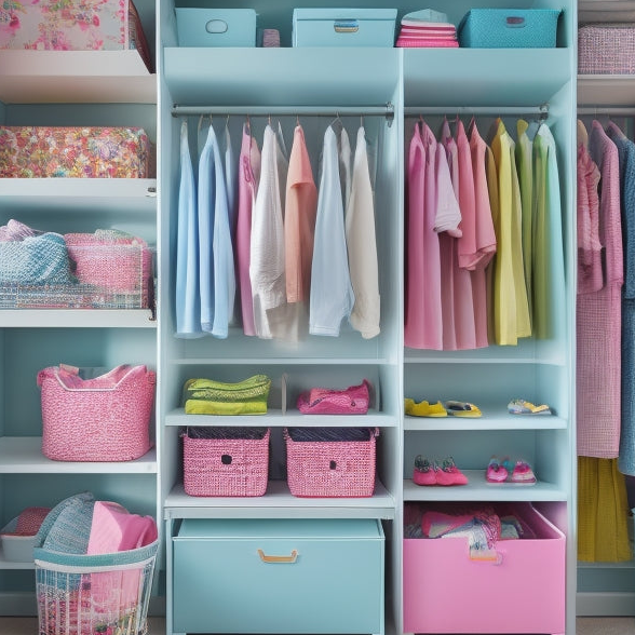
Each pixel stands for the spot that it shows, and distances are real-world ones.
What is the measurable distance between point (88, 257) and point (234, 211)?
1.81 ft

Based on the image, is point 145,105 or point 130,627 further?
point 145,105

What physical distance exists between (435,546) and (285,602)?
551 mm

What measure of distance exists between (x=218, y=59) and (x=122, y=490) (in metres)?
1.71

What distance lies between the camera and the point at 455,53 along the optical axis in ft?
9.04

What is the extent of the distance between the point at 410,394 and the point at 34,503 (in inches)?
62.1

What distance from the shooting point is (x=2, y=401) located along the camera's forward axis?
318 centimetres

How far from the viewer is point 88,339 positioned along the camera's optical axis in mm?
3206

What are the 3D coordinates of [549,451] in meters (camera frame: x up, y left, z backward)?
(-0.51, -0.89, -3.06)

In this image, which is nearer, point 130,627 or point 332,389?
point 130,627

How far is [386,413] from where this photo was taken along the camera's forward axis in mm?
3000

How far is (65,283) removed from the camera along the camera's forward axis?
2.81 metres

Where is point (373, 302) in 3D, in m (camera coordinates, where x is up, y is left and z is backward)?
(0.05, -0.20, -2.85)

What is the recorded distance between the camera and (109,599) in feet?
8.64

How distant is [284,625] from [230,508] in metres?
0.44

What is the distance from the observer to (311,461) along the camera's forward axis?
9.35 feet

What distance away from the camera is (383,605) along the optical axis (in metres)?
2.74

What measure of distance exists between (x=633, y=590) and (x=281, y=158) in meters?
2.14

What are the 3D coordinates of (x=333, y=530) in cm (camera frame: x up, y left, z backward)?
(-75, -5, -282)

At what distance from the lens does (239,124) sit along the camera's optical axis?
323 cm
